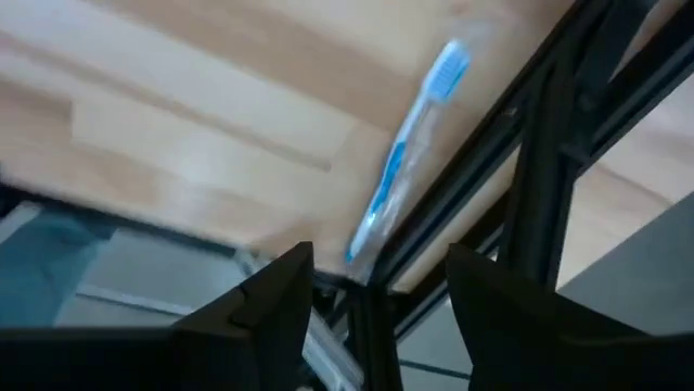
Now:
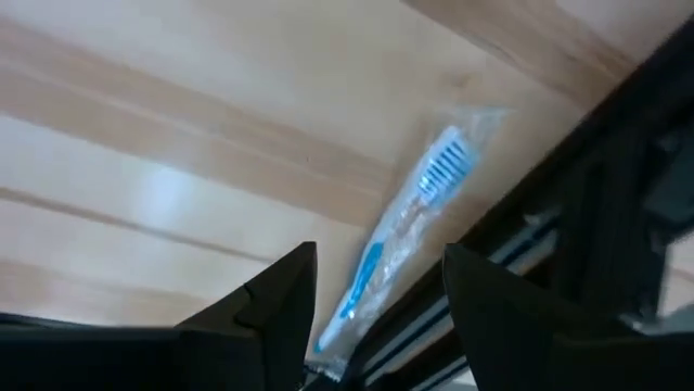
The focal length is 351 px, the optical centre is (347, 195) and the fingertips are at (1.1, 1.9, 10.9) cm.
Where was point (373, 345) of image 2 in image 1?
[394, 249]
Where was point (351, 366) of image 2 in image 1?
[375, 273]
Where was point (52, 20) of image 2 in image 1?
out of view
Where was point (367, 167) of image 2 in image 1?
[394, 77]
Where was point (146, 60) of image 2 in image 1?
out of view
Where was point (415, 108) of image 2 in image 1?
[428, 25]
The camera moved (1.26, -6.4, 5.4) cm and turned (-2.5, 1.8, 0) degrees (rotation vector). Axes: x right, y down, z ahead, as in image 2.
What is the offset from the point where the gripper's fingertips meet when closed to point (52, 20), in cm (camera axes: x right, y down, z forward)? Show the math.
Same point in image 1: out of view, so can't triangulate
Estimated depth ≈ 9.8 cm
Right of the camera ≈ -8.4 cm
Down from the camera ≈ -5.0 cm
From the fingertips = (right, down, depth) - fingertips = (-8.4, -5.0, 9.8) - (1.1, 1.9, 10.9) = (-9.5, -6.9, -1.1) cm
Would closing now pinch that exact spot? no
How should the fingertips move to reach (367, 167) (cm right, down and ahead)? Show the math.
Same point in image 1: (394, 77)
Lens distortion: small
Without the rotation = (394, 77) rotated by (2.5, -1.8, 0) degrees = (383, 60)
Parallax in y = 60 - 167 = -107 px
Pixels from centre = 60 - 195 = -135 px
Depth = (focal length * move down - pixels from centre * move ahead) / parallax = (351 * (-6.4) - (-135) * 5.4) / (-107) = (-2246.4 - (-729)) / (-107) = -1517.4 / (-107) = 14.2 cm
Right of the camera = (x - centre x) * depth / focal length = (367 - 347) * 14.2 / 351 = 0.8 cm
Down from the camera = (y - centre y) * depth / focal length = (167 - 195) * 14.2 / 351 = -1.1 cm
From the fingertips = (right, down, depth) - fingertips = (0.8, -1.1, 14.2) - (1.1, 1.9, 10.9) = (-0.3, -3.0, 3.3) cm
Would closing now pinch that exact spot? no
